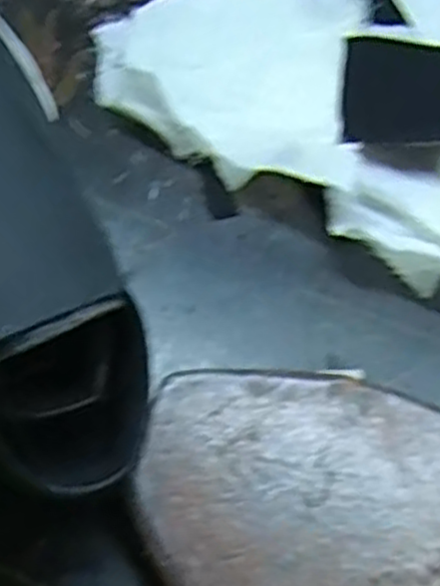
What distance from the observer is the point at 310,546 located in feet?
1.11

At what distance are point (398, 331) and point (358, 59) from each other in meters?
0.19

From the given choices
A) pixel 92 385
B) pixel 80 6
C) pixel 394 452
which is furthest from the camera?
pixel 80 6

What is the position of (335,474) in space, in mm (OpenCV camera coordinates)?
(53, 85, 358)

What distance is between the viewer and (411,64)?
51.3cm

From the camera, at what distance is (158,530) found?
0.34 m

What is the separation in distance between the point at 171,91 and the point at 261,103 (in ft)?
0.19

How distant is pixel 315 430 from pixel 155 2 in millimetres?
328

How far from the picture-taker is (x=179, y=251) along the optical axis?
1.445 ft

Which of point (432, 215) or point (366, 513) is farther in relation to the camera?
point (432, 215)

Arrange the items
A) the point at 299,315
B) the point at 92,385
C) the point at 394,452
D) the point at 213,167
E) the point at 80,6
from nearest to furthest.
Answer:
the point at 92,385 < the point at 394,452 < the point at 299,315 < the point at 213,167 < the point at 80,6

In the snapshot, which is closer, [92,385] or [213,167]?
[92,385]

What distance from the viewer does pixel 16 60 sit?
365mm

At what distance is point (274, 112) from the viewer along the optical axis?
1.575 ft

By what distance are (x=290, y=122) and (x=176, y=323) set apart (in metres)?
0.15

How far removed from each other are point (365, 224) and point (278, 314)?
70 millimetres

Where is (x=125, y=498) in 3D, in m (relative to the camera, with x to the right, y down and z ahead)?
(-0.044, 0.094, 0.342)

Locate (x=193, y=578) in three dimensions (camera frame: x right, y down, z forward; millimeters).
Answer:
(-12, 124, 326)

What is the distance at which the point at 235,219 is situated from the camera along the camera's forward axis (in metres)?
0.46

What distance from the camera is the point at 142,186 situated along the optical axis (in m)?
0.46

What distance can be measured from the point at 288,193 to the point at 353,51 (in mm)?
121

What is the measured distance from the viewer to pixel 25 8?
1.740 ft

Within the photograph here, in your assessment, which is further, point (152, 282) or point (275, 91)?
point (275, 91)
